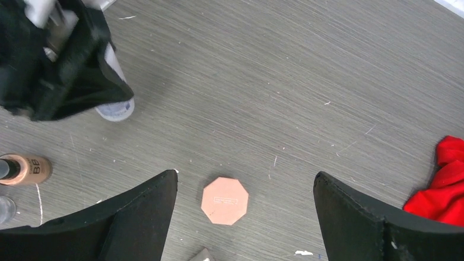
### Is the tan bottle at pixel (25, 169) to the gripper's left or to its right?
Left.

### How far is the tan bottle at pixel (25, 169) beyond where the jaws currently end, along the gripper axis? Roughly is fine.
About 8 centimetres.

